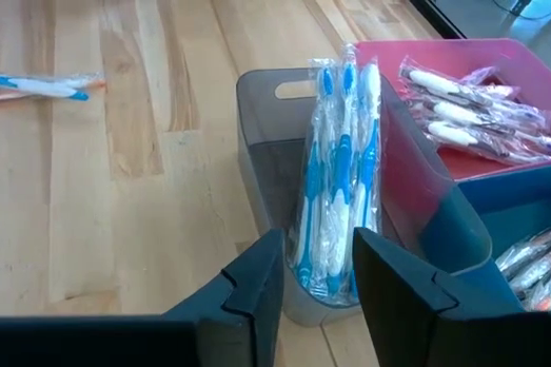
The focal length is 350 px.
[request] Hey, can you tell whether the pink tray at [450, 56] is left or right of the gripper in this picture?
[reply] right
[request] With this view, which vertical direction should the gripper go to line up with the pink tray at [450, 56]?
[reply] up
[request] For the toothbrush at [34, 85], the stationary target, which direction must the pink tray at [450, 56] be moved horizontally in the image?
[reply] left
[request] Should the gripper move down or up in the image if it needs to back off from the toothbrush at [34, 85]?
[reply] down
